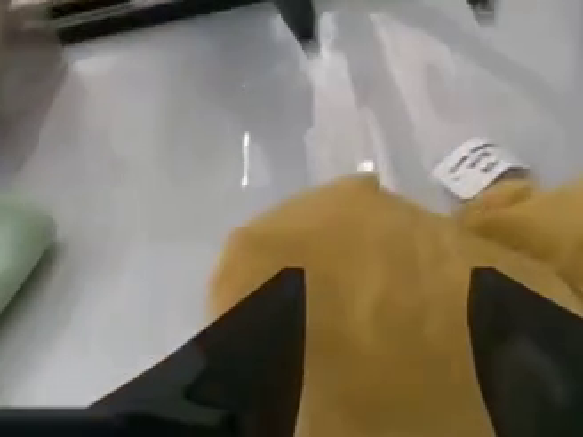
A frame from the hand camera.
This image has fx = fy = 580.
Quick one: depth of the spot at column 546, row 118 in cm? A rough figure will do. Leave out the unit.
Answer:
34
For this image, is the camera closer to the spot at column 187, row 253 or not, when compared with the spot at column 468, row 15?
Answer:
Yes
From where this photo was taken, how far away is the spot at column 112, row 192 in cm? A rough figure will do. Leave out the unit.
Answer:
38
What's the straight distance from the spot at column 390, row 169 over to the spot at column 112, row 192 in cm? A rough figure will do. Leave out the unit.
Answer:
18
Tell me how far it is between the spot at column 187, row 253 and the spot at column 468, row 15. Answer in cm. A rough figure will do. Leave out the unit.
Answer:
29
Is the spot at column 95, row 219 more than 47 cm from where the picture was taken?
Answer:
No
